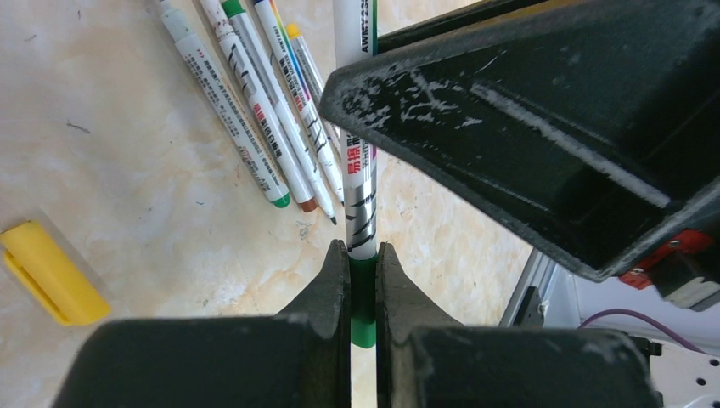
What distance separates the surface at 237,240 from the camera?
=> approx. 18.8 cm
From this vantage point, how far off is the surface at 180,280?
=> approx. 16.6 cm
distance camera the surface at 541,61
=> approx. 7.6 cm
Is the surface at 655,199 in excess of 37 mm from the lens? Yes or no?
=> yes
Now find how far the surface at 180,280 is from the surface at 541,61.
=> approx. 16.4 cm
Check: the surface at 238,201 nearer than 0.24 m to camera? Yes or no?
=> yes
